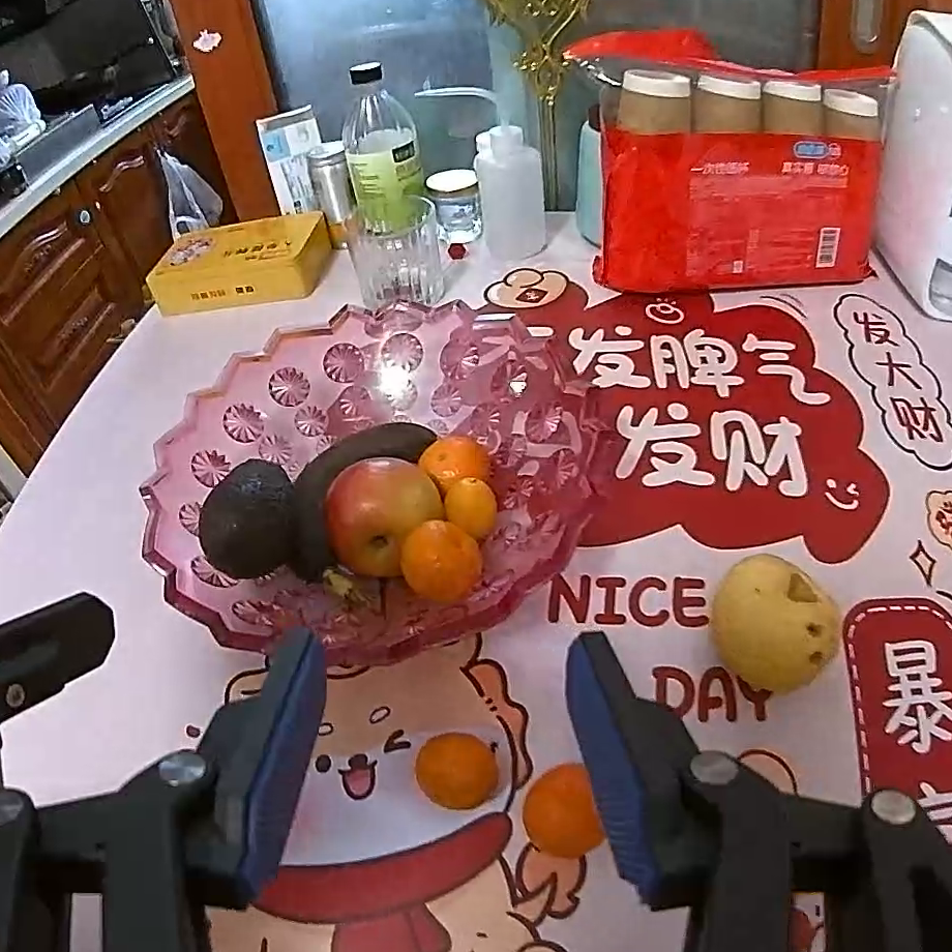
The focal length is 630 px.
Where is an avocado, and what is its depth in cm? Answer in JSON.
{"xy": [244, 513], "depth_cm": 32.5}
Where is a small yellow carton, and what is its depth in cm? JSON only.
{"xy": [273, 257], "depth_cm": 57.1}
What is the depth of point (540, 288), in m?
0.555
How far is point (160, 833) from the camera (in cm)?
6.4
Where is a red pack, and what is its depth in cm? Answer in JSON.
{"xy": [698, 210], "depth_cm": 45.9}
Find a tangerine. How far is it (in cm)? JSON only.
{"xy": [440, 556], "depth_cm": 30.9}
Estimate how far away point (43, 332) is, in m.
1.249
